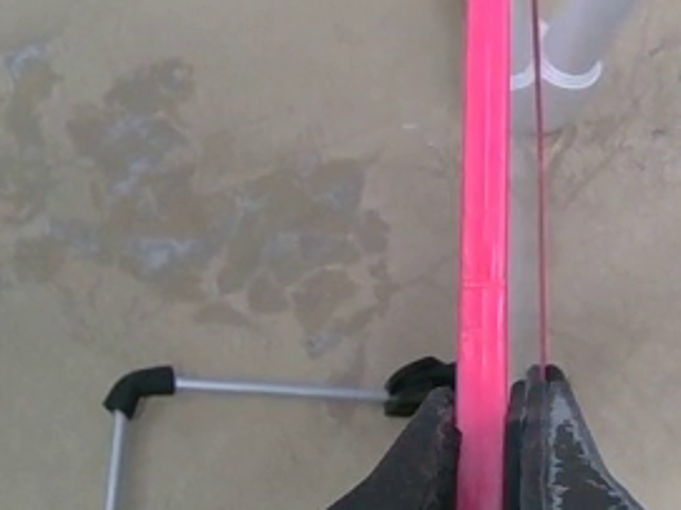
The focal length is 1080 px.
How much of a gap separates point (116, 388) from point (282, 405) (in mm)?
59

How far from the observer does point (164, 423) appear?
41.1 centimetres

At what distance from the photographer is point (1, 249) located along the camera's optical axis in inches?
16.93

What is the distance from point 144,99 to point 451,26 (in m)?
0.14

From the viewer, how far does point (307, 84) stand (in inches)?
19.03

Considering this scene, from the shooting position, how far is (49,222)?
438mm

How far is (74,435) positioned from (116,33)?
0.17 meters

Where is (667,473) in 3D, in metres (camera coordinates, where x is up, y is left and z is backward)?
(-0.090, -0.133, -0.428)

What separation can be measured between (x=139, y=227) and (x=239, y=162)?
4.9 centimetres

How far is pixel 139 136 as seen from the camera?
18.07 inches

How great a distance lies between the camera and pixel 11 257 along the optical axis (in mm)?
430

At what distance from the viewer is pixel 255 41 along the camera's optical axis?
1.602 ft

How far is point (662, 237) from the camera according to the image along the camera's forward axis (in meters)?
0.48

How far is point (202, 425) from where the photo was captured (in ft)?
1.35

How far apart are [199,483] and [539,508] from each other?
31.8 centimetres

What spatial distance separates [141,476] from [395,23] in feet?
0.76

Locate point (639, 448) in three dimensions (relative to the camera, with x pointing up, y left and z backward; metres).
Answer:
(-0.080, -0.123, -0.432)

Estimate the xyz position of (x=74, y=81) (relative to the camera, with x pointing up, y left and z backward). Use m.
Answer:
(0.071, 0.105, -0.466)
